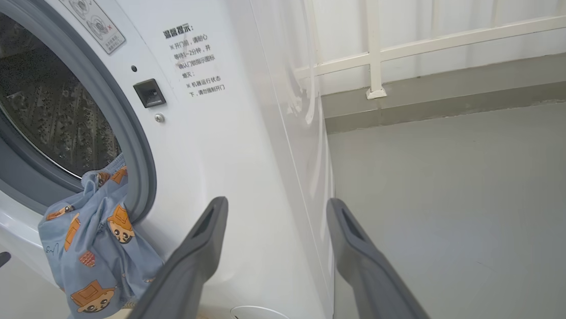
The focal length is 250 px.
is the point at <318, 277> behind the point at <461, 151> depth-wise
No.
Is the point at <316, 276> more distant from the camera than 18 cm?
Yes.
Out of the point at <82, 130> and the point at <184, 36>, which is closer in?
The point at <184, 36>.
Distance of the point at <447, 291> from the lens?
~41.5 cm.
